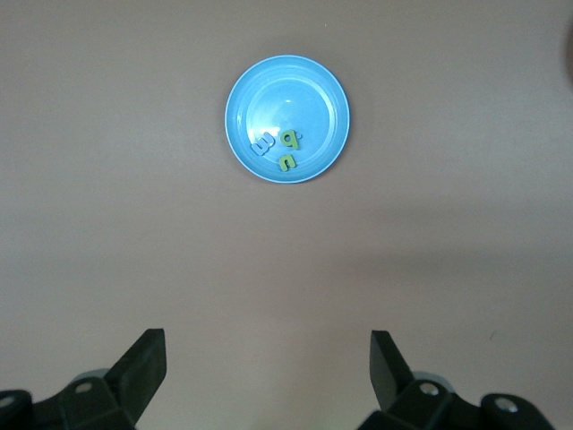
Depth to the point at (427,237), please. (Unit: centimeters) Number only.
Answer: 59.2
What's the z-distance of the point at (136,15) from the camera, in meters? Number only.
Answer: 0.564
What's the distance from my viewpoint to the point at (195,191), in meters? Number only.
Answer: 0.602
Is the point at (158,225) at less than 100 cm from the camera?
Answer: yes
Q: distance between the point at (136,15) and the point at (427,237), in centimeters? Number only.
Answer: 60.9
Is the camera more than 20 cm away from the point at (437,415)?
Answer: no
